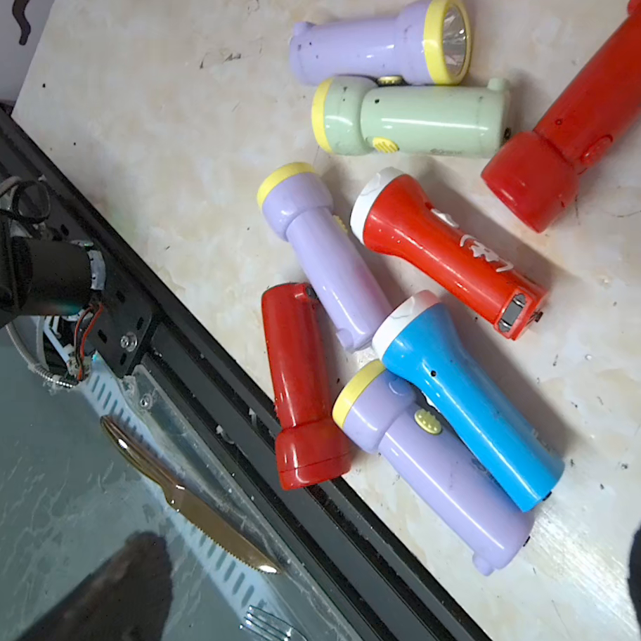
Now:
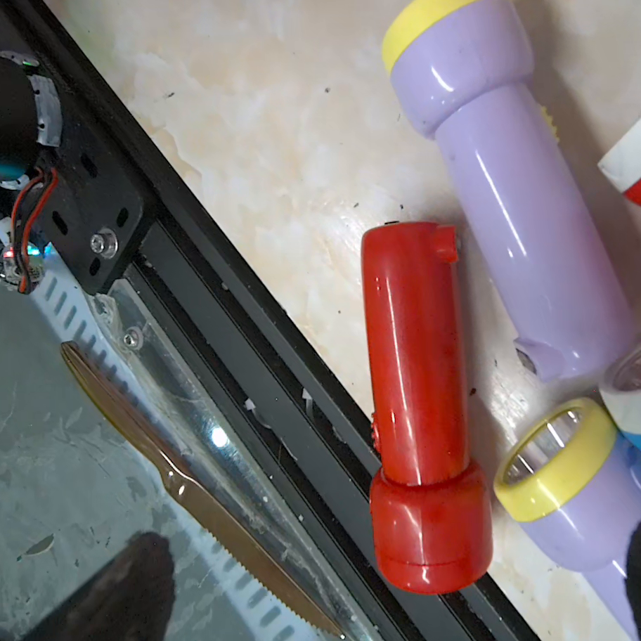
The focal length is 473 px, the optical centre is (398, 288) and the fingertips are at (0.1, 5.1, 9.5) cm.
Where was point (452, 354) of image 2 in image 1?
[312, 353]
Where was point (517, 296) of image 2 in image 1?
[330, 308]
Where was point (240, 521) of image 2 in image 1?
[215, 509]
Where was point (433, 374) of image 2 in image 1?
[299, 361]
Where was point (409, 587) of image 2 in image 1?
[292, 486]
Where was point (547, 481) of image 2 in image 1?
[345, 395]
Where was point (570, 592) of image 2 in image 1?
[404, 493]
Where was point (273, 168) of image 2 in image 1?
[223, 276]
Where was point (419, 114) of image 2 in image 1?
[276, 229]
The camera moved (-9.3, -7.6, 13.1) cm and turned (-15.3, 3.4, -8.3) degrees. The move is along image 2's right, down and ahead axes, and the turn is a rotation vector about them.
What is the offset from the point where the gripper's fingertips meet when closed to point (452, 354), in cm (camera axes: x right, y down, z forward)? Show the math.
Same point in image 1: (312, 353)
Lens distortion: small
With the camera's turn undone = (312, 353) rotated by (15.3, -3.4, 8.3) degrees = (283, 211)
Disparity in x = 283 - 452 = -169 px
Pixels from centre = 283 - 398 = -115 px
Depth = (focal length * move right - pixels from centre * move ahead) / disparity = (473 * (-9.3) - (-115) * 13.1) / (-169) = (-4398.9 - (-1506.5)) / (-169) = -2892.4 / (-169) = 17.1 cm
Right of the camera ~ 1.9 cm
Down from the camera ~ 2.2 cm
From the fingertips = (right, down, depth) - fingertips = (1.9, 2.2, 17.1) - (0.1, 5.1, 9.5) = (1.8, -2.9, 7.6) cm
Between the fingers? no
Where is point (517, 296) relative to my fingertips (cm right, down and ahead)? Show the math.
Same point in image 1: (330, 308)
Lens distortion: small
With the camera's turn undone = (330, 308) rotated by (15.3, -3.4, 8.3) degrees = (306, 167)
Disparity in x = 306 - 517 = -211 px
Pixels from centre = 306 - 398 = -92 px
Depth = (focal length * move right - pixels from centre * move ahead) / disparity = (473 * (-9.3) - (-92) * 13.1) / (-211) = (-4398.9 - (-1205.2)) / (-211) = -3193.7 / (-211) = 15.1 cm
Right of the camera = (x - centre x) * depth / focal length = (517 - 398) * 15.1 / 473 = 3.8 cm
Down from the camera = (y - centre y) * depth / focal length = (296 - 288) * 15.1 / 473 = 0.3 cm
From the fingertips = (right, down, depth) - fingertips = (3.8, 0.3, 15.1) - (0.1, 5.1, 9.5) = (3.7, -4.8, 5.6) cm
Between the fingers? no
